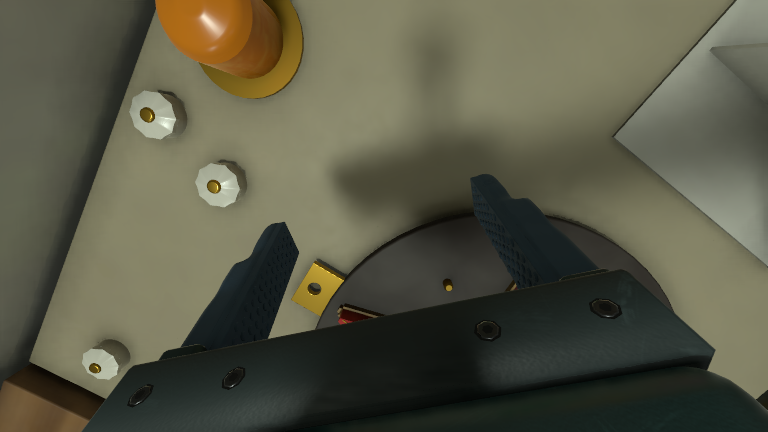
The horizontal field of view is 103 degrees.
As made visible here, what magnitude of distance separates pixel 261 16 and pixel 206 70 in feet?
0.253

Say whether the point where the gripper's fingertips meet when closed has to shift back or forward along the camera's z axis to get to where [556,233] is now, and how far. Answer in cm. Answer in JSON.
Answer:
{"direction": "back", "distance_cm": 5.9}

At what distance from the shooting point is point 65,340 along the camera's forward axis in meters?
0.316

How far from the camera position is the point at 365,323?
6.5 cm

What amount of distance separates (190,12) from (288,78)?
0.077 meters

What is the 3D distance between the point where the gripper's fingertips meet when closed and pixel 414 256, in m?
0.119

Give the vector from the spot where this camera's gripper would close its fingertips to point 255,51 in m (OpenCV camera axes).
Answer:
(-0.082, -0.108, 0.049)

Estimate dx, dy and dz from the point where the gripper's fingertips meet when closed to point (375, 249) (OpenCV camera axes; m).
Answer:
(-0.006, 0.030, 0.125)

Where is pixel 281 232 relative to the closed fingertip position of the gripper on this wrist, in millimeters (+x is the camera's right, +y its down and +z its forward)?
(-46, 7, -7)

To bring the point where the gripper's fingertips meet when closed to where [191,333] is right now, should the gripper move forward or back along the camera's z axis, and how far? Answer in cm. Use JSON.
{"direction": "back", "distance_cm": 5.7}

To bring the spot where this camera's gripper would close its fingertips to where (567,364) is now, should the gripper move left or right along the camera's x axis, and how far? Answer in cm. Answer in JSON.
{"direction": "right", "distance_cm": 3.1}

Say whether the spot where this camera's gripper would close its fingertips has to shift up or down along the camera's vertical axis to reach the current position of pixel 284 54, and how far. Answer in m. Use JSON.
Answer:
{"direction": "up", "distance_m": 0.124}

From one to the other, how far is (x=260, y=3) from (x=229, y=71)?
0.159 ft

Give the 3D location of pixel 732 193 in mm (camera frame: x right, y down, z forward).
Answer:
(282, -18, 250)

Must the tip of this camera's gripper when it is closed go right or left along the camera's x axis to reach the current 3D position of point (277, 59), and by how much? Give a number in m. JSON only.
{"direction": "left", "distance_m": 0.079}

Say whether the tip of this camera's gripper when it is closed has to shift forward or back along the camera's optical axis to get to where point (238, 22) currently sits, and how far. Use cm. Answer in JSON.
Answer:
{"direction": "forward", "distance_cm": 2.5}

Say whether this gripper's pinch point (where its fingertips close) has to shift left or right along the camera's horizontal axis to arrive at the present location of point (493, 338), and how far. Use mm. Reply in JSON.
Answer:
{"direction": "right", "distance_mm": 22}

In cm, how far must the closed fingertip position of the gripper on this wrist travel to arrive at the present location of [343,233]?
12.8

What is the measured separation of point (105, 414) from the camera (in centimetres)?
6.2

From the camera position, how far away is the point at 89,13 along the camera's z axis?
208 millimetres
